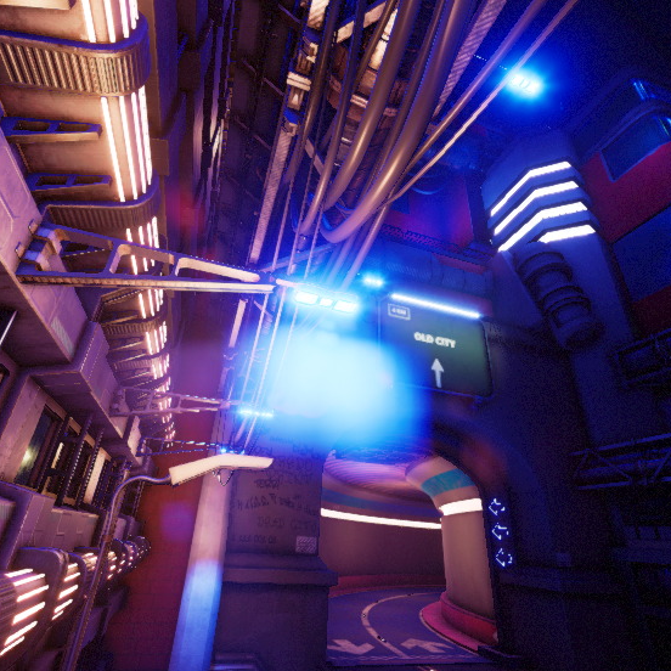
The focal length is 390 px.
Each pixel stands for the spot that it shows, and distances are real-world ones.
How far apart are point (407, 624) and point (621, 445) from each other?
20.7 metres

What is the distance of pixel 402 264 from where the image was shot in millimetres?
28785

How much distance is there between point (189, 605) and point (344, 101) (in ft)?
46.4

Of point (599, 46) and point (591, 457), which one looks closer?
point (591, 457)

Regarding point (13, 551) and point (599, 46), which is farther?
point (599, 46)

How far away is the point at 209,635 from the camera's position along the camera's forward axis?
11902 mm

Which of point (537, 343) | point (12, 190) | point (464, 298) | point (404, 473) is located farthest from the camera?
point (404, 473)

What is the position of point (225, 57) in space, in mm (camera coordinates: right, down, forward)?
(-4108, -10355, 14244)

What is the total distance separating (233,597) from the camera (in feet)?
50.3

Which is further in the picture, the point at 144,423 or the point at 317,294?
the point at 144,423

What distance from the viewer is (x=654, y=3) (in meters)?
49.3

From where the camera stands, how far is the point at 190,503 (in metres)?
18.3

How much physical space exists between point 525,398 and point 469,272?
10639 mm

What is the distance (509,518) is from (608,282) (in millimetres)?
18283

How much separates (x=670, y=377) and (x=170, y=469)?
2912 cm

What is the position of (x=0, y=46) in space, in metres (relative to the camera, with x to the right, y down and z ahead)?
(-2.62, -2.26, 2.95)

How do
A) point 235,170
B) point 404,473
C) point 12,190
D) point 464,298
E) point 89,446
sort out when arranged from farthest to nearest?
point 404,473, point 464,298, point 235,170, point 89,446, point 12,190

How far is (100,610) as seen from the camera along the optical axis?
11153 millimetres

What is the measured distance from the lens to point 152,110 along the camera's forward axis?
6.77m

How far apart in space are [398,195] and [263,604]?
673 inches

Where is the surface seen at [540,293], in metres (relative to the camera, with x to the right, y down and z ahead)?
(13.95, -2.90, 26.85)

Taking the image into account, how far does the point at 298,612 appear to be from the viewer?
15860mm

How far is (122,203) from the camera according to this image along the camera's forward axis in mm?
4715
